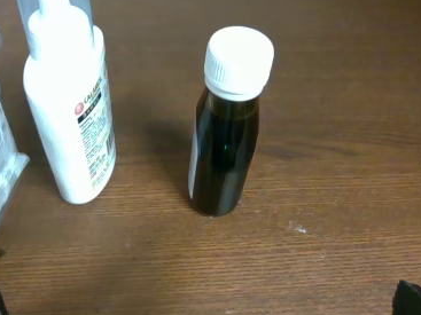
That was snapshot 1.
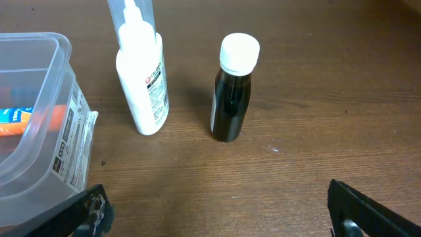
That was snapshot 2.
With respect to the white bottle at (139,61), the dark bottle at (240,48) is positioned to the right in the frame.
